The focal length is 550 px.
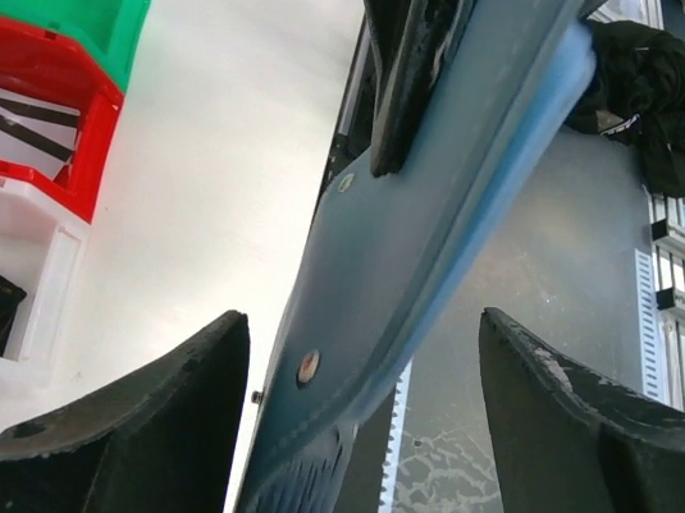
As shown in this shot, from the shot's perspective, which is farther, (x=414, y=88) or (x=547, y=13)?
(x=414, y=88)

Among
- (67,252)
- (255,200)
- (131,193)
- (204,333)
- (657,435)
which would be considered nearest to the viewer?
(657,435)

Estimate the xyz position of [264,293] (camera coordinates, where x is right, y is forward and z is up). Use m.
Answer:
(-0.069, 0.500, -0.033)

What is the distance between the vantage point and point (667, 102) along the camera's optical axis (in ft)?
2.622

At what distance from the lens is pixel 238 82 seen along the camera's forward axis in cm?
56.4

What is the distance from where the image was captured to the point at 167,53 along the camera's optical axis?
53.9cm

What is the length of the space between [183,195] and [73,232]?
0.113 m

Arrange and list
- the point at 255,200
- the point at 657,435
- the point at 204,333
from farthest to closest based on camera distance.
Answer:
1. the point at 255,200
2. the point at 204,333
3. the point at 657,435

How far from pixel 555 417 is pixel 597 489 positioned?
0.017m

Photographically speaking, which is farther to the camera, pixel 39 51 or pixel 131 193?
pixel 131 193

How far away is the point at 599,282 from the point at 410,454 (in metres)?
0.374

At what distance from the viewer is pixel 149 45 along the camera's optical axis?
0.533 m

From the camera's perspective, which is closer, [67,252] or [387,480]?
[67,252]

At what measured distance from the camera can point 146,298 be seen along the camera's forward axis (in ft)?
1.486

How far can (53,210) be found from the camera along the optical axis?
385 mm

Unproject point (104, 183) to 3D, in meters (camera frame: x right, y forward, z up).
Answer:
(-0.198, 0.469, 0.061)

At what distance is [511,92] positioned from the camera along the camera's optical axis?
0.259 feet

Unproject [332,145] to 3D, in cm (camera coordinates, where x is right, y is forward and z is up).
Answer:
(-1.0, 59.1, 11.9)

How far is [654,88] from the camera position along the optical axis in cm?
78.9

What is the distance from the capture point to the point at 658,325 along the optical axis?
0.733m

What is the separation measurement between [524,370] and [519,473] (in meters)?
0.022

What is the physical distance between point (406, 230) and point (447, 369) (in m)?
0.483

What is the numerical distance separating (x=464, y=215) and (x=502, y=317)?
58mm
